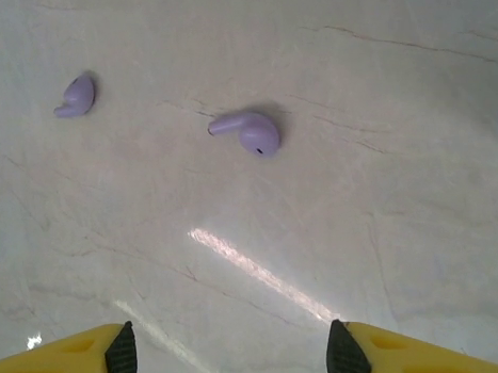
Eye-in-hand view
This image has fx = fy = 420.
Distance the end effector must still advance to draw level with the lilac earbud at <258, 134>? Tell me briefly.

Something like 0.09 m.

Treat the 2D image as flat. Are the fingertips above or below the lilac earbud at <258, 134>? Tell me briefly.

In the 2D image, the fingertips are below the lilac earbud at <258, 134>.

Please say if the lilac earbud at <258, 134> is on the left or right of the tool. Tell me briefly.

Easy: right.

